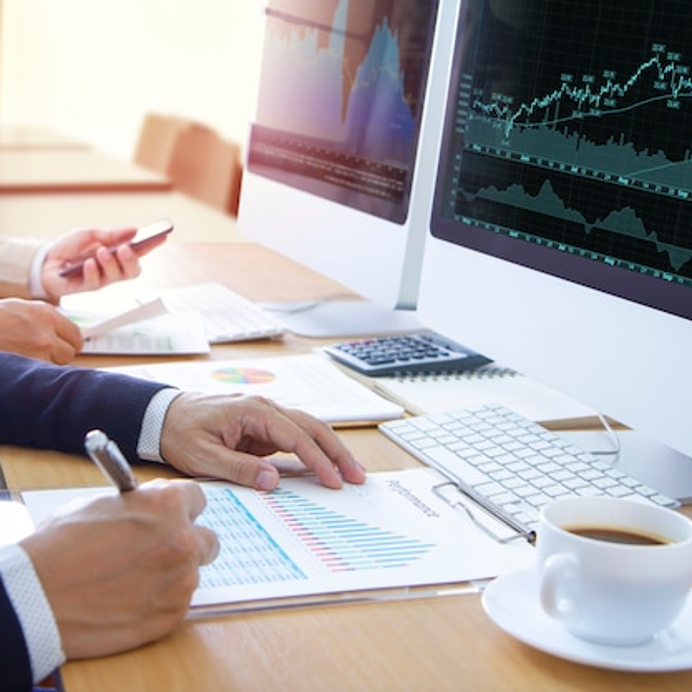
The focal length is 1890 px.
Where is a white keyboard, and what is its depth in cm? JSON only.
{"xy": [510, 462], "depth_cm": 116.5}
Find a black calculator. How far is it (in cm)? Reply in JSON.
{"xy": [405, 354], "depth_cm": 140.9}
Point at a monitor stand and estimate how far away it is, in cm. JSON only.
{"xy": [664, 468], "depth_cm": 119.1}
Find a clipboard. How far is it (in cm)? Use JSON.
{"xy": [277, 538], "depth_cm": 105.6}
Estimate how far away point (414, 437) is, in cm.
122.2
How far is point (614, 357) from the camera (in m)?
1.153
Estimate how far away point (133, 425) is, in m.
1.171
